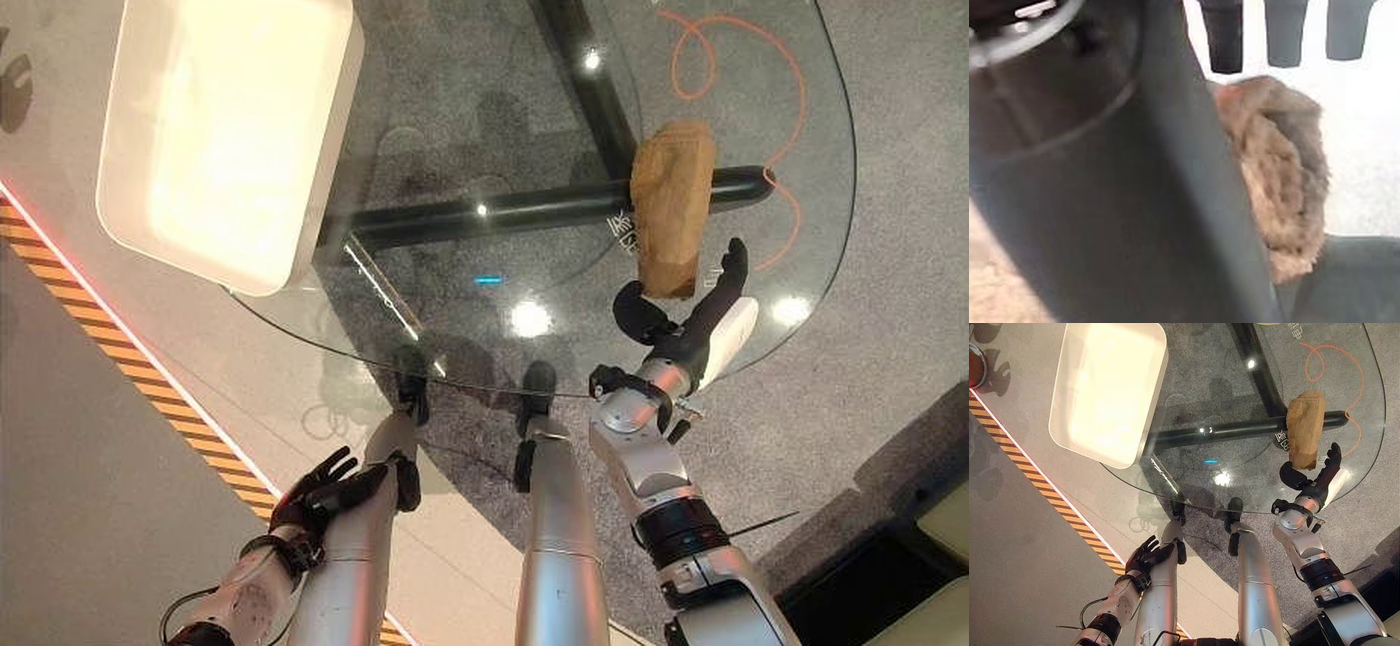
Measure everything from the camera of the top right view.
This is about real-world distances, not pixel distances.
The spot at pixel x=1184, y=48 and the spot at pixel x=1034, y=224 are 1.2 inches apart.
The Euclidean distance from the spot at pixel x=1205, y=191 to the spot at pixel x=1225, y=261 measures 0.6 inches.
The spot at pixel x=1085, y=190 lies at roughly 2.6 inches from the camera.
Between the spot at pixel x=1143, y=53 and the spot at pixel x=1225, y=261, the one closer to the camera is the spot at pixel x=1143, y=53.
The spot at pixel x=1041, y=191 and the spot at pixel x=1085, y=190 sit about 0.2 inches from each other.
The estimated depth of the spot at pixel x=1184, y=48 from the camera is 2.7 inches.
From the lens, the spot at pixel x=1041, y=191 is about 2.6 inches away.
